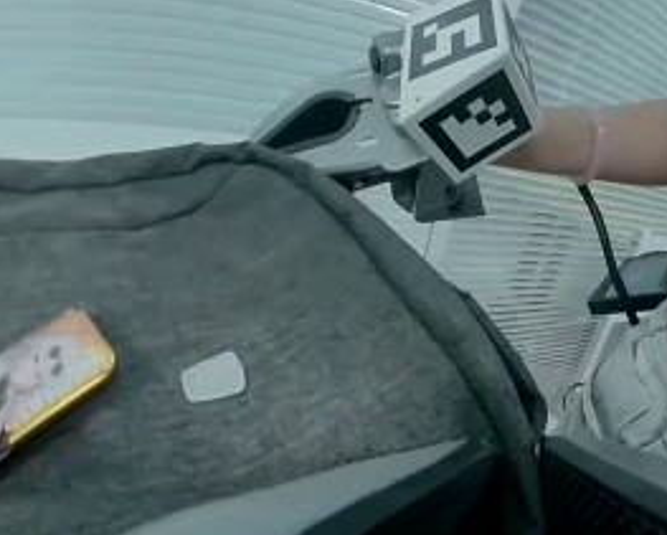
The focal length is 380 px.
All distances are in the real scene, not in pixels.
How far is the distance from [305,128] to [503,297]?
647 mm

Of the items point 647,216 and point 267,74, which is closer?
point 267,74

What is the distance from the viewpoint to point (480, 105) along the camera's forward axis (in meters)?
0.175

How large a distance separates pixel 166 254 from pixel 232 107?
384mm

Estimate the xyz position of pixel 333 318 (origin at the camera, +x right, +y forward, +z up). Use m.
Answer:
(0.000, 0.151, -0.019)

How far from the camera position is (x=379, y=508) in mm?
75

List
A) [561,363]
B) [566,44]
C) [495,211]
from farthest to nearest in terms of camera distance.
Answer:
[561,363] > [495,211] > [566,44]

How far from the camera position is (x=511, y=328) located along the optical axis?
817 millimetres

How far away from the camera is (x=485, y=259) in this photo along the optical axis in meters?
0.709

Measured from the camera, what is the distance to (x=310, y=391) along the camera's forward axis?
13.2 cm

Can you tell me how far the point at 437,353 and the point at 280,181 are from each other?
13.3 cm

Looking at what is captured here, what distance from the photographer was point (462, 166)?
21.0 centimetres

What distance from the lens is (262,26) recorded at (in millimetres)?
471

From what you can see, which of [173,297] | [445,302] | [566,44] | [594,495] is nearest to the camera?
[594,495]

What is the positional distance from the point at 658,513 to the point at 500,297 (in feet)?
2.560

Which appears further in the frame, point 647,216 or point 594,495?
point 647,216

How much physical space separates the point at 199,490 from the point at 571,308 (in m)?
0.938

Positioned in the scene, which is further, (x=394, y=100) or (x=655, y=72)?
(x=655, y=72)

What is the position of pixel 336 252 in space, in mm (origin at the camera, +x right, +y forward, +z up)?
(1, 174, 7)

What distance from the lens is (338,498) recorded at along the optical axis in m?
0.080

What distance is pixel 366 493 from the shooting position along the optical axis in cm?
8.2

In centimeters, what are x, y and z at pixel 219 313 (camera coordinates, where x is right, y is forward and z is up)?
(-4.7, 16.9, -1.8)

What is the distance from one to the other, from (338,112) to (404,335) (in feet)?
0.587
